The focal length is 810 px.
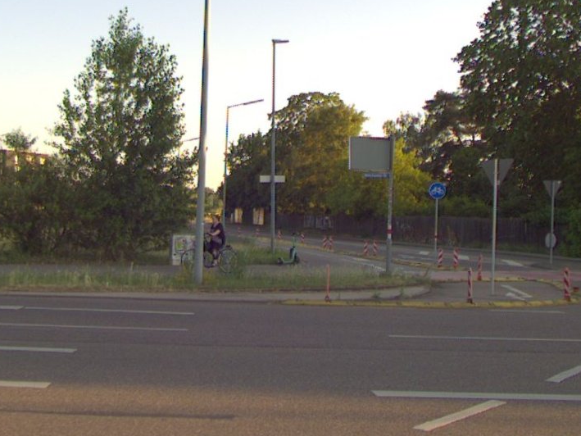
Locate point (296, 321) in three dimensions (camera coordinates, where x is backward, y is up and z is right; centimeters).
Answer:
(-1261, -154, 6)

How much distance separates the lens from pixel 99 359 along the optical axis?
8.61 m

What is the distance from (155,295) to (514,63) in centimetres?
5311

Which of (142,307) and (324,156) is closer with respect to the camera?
(142,307)

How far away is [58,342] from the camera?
976 centimetres

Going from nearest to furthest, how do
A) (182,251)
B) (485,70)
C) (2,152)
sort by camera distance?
(2,152) < (182,251) < (485,70)

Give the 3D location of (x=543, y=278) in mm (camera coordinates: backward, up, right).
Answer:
(-25692, -1767, 7587)

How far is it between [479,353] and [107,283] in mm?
9267

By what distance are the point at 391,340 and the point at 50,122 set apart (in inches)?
672

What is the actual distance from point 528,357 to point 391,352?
158 centimetres

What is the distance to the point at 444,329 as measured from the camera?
40.7 feet

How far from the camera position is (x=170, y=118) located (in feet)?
82.5

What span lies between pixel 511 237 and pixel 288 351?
45.9 meters

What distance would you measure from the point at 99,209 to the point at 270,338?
15866 millimetres

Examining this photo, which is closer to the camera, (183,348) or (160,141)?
(183,348)

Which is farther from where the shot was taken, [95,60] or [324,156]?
[324,156]

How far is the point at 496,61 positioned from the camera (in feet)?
191

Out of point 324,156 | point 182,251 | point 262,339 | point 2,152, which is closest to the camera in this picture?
point 262,339

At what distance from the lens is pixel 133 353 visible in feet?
30.0

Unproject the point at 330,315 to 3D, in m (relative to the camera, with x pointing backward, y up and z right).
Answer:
(-13.79, -1.57, 0.64)

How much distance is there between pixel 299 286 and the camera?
18652mm

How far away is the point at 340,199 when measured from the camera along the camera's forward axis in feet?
236

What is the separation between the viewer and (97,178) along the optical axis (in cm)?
2670
